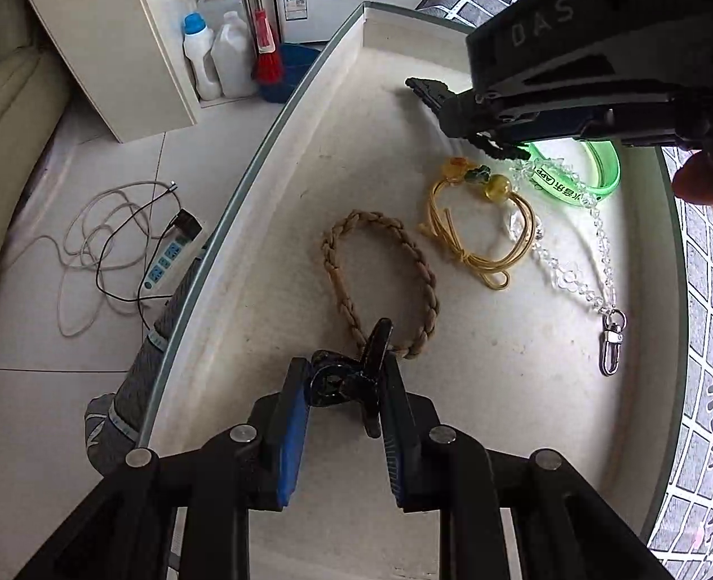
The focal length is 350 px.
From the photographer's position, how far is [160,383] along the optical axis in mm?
99

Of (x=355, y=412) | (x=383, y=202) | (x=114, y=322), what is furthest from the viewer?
(x=114, y=322)

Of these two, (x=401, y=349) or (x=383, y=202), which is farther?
(x=383, y=202)

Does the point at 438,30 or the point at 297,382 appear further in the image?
the point at 438,30

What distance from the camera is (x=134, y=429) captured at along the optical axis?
0.12m

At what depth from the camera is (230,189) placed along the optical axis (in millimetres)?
791

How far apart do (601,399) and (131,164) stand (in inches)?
43.16

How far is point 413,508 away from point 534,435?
8.7cm

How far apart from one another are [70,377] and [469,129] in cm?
95.3

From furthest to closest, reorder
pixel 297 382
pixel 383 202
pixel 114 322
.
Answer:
pixel 114 322, pixel 383 202, pixel 297 382

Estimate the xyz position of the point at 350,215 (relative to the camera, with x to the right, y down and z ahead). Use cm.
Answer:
(-0.2, -3.2, 14.7)

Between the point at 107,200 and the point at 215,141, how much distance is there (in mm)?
355

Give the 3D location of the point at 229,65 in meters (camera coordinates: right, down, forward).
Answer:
(-0.342, -0.609, 0.758)

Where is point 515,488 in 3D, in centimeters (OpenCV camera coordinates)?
(3.7, 4.6, 6.5)

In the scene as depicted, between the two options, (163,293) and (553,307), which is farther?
(163,293)

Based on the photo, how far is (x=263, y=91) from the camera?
0.83 meters

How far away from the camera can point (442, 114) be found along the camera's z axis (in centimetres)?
14.4

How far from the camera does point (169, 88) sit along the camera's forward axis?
696 millimetres

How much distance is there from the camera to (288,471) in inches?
2.88

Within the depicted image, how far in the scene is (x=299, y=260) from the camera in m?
0.14

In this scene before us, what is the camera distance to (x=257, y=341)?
134mm

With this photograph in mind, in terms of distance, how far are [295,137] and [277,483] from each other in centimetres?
13.8

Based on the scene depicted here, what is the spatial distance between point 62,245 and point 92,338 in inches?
12.35
